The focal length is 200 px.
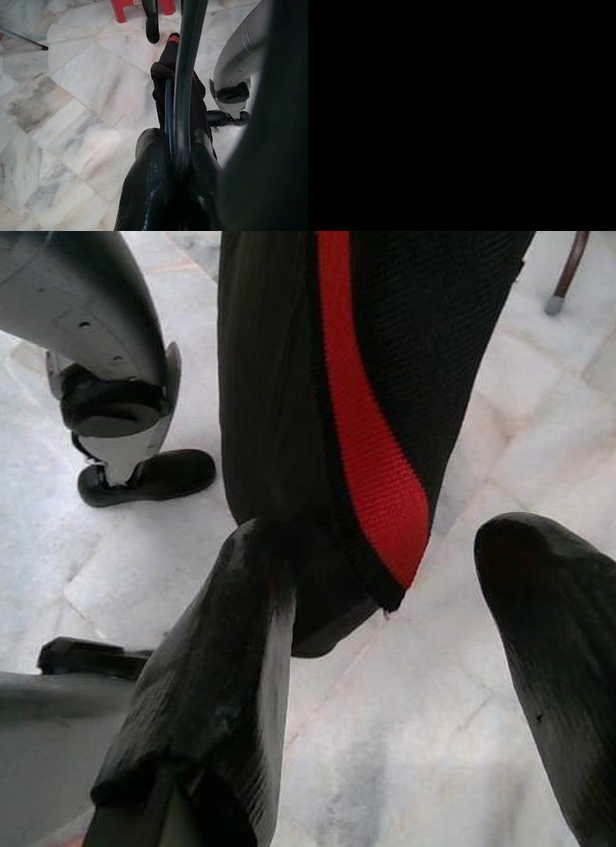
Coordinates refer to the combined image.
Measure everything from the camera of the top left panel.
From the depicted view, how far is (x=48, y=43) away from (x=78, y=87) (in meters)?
0.405

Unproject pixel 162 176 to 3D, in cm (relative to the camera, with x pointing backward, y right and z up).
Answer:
(-6.1, 0.2, -1.9)

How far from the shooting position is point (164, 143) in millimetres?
72

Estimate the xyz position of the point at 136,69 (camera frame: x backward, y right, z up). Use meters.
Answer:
(-0.976, -0.094, 0.232)

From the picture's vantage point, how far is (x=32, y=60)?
45.10 inches

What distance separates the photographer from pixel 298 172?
6.7cm

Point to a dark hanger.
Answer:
(184, 86)

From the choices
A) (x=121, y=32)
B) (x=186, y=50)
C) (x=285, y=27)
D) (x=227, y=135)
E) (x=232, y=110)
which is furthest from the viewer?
(x=121, y=32)

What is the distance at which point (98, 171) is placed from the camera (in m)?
0.868

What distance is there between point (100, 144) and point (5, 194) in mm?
545

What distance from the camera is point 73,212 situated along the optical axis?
842 mm

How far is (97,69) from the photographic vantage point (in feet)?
3.367

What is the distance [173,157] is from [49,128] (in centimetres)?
107.2

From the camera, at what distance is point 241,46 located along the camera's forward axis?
12.30 inches

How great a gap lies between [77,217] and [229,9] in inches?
48.40

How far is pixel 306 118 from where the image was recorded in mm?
75

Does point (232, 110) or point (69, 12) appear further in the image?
point (69, 12)
